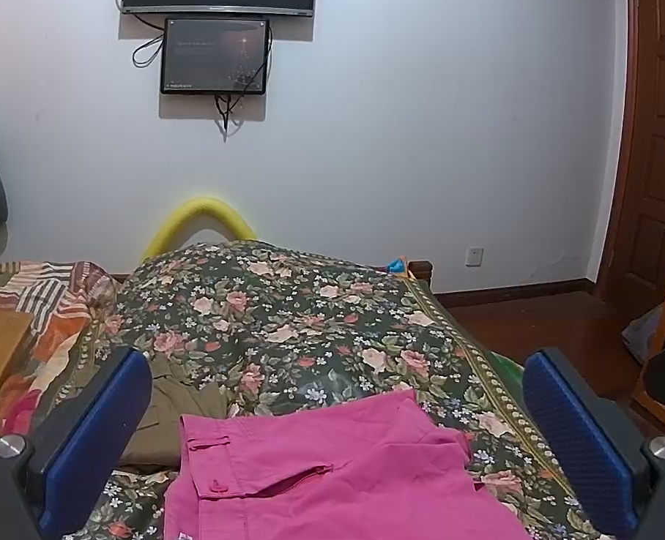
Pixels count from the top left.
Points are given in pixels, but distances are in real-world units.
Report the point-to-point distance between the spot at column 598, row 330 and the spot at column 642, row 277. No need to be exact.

Somewhere around 0.4 m.

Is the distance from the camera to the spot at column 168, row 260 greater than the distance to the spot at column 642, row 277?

No

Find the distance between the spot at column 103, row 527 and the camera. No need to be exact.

That's 0.4 m.

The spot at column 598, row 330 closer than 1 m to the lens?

No

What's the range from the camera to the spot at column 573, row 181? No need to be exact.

Estimated at 2.1 m.

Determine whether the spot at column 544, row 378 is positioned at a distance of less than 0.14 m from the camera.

Yes

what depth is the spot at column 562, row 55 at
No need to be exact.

Maybe 1.9 m.

